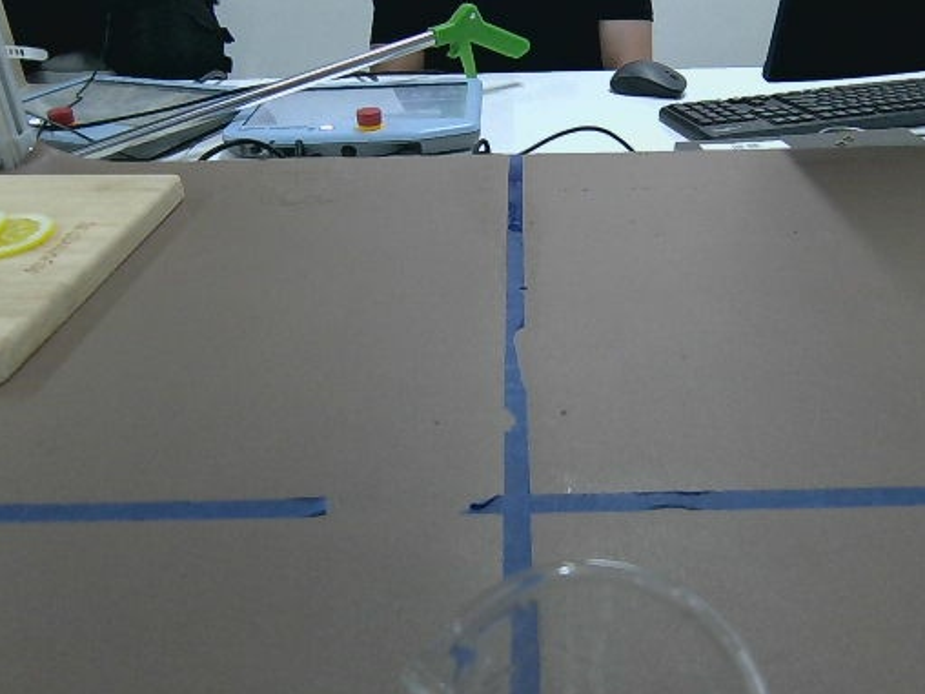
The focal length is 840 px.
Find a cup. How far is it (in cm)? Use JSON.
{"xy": [587, 674], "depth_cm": 24.9}
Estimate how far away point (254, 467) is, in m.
0.338
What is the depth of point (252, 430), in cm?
35.9
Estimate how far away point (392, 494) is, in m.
0.322
